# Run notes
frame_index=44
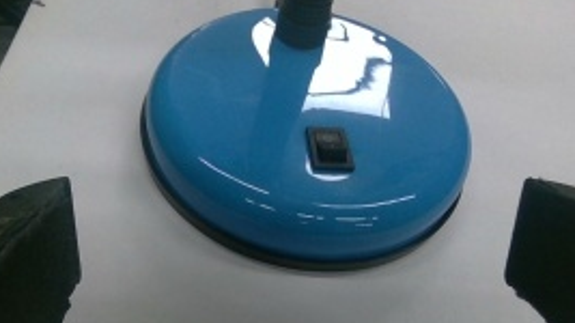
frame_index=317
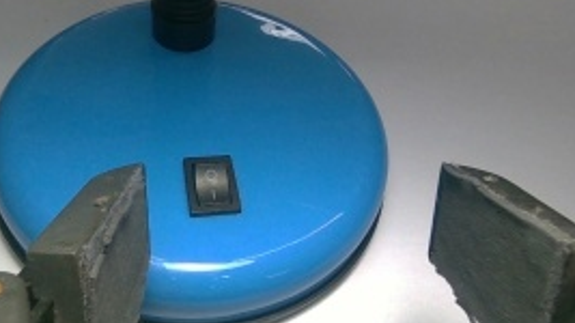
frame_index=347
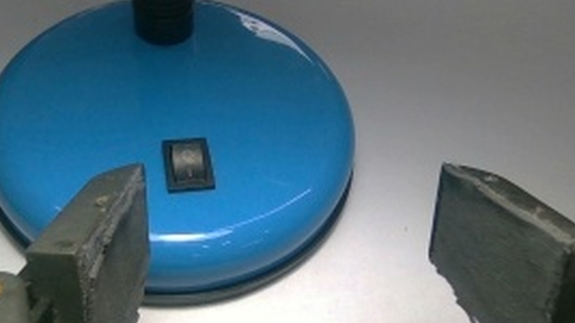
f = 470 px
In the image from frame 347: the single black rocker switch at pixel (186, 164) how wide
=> ~1.4 centimetres
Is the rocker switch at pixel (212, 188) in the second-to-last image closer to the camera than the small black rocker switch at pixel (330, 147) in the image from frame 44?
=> yes
